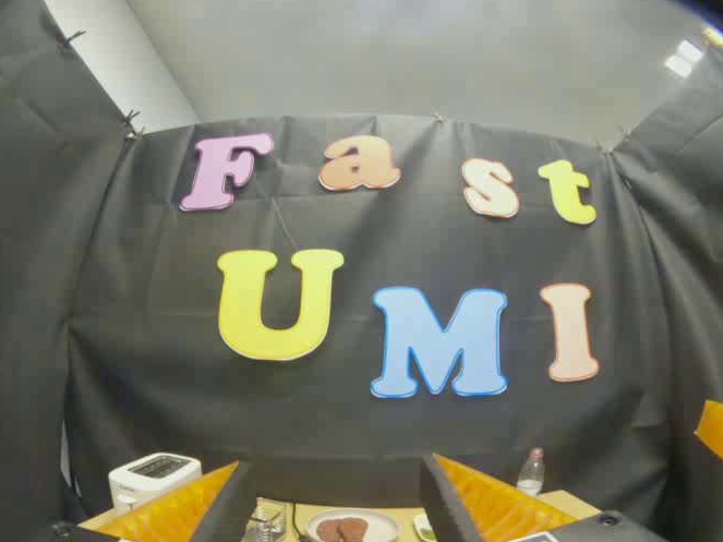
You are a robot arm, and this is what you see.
[request] camera to the surface at (x=228, y=446) distance pls
Report lengths in cm. Return JSON.
[reply] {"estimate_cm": 77.4}
[request] From this vantage point, how far off is the surface at (x=397, y=538), in cm? Return JSON.
[reply] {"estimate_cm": 55.3}
[request] Estimate the camera's range to the surface at (x=396, y=374). Report lengths in cm. Return JSON.
[reply] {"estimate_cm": 86.9}
